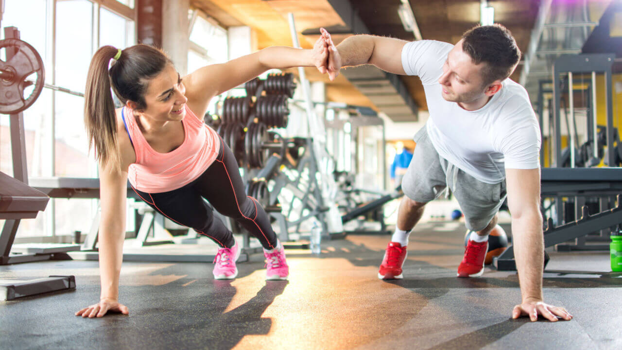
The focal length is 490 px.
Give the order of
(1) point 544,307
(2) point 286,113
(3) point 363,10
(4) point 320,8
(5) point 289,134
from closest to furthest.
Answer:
(1) point 544,307
(2) point 286,113
(4) point 320,8
(3) point 363,10
(5) point 289,134

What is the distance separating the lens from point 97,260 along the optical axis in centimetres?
343

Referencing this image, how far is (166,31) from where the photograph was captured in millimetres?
6086

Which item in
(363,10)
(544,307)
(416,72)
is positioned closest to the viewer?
(544,307)

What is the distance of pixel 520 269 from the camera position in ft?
4.71

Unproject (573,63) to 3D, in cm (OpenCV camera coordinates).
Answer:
(239, -101, 449)

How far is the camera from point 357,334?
4.19ft

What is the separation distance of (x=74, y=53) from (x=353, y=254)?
3.61m

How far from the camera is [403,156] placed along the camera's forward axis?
9.17 meters

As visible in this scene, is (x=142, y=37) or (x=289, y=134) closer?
(x=142, y=37)

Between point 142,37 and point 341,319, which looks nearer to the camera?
point 341,319

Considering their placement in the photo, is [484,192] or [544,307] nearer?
[544,307]

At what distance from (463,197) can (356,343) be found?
0.91 metres

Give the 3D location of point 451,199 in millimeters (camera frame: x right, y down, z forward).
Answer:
(4938, 861, 17266)

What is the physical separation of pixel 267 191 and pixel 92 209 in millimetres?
2503

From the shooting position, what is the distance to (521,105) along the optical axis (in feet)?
4.87

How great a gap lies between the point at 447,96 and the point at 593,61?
3.75 m

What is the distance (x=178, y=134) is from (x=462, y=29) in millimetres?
7059

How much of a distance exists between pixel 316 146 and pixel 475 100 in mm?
4059

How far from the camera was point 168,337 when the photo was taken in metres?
1.25

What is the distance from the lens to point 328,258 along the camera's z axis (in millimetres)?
3426

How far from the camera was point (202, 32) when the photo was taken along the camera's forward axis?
7188 millimetres

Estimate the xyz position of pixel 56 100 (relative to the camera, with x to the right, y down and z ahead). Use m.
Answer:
(-2.49, -0.73, 4.82)
